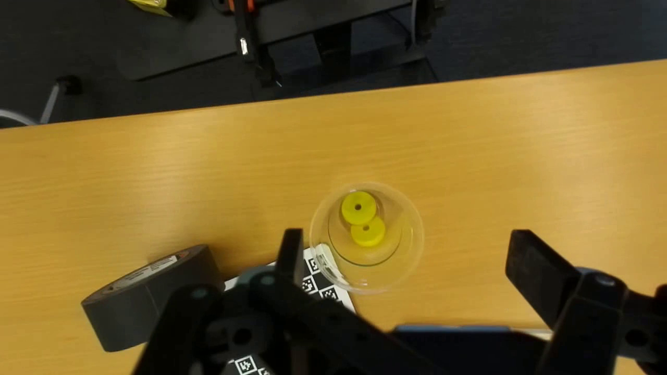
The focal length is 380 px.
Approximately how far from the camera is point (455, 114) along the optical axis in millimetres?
407

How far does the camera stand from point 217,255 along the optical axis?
437 mm

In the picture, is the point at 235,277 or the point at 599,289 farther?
the point at 235,277

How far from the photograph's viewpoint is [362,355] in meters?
0.078

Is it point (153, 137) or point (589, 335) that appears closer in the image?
point (589, 335)

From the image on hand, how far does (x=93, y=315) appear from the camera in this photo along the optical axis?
311 mm

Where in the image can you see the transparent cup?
[373,257]

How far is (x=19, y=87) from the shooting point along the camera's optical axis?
1460 mm

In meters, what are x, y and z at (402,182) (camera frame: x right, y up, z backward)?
(0.074, 0.008, -0.418)

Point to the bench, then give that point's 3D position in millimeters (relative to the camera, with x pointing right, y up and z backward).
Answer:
(458, 155), at (133, 37, -412)

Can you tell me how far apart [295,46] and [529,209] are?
3.555 ft

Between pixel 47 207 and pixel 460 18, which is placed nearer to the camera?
pixel 47 207

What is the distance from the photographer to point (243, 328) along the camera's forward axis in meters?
0.112

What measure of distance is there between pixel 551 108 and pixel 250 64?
0.343 meters

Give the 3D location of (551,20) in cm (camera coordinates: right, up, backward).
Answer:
(78.1, 61.5, -138.5)

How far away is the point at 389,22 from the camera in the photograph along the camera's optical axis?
1349 mm

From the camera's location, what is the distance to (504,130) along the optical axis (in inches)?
16.00

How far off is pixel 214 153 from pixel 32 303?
0.290m

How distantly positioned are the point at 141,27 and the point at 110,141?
0.169 meters
